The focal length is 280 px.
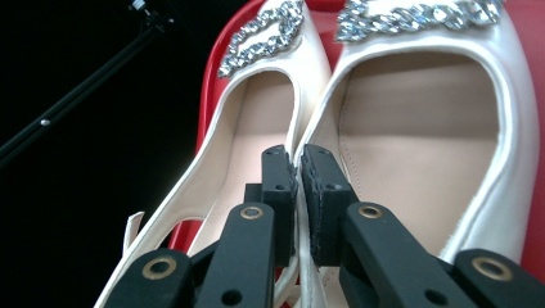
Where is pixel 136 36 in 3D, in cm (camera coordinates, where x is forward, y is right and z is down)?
(109.4, -53.2, -46.2)

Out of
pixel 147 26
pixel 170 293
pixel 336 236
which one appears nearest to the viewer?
pixel 170 293

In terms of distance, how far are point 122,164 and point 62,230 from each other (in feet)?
0.980

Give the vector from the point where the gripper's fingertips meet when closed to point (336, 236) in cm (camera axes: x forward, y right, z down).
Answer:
(-3.3, 0.9, 1.7)

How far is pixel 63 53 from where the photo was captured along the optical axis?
93.2 centimetres

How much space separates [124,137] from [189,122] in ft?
0.964

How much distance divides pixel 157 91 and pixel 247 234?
1235 mm

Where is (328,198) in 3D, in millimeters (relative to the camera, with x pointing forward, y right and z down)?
(76, 15, 12)

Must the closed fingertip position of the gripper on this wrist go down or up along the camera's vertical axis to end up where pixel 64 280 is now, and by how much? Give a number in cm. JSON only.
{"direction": "down", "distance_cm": 44.9}

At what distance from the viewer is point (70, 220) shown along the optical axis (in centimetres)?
99.3

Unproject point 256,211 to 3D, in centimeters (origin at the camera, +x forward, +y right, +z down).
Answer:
(7.2, -0.4, 1.5)

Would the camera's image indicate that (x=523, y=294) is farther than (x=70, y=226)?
No

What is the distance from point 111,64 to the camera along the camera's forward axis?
1024mm

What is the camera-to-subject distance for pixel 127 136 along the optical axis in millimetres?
1107

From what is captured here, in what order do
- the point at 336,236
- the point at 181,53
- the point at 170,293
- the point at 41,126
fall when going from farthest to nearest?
1. the point at 181,53
2. the point at 41,126
3. the point at 336,236
4. the point at 170,293

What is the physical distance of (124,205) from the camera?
1.122 metres

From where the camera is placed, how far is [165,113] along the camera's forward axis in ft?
3.953

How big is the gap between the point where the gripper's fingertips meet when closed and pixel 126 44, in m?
1.185

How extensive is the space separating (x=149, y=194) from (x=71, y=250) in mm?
330

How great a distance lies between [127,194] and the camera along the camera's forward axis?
1128mm

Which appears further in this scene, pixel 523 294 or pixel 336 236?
pixel 336 236

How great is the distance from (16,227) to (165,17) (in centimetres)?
92.4

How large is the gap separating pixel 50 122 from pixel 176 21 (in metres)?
0.620

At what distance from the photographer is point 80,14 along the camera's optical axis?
3.132ft

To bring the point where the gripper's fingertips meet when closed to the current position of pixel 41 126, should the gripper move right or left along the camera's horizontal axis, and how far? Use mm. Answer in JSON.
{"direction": "left", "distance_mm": 761}

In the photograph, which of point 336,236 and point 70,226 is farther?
point 70,226

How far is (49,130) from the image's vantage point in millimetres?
926
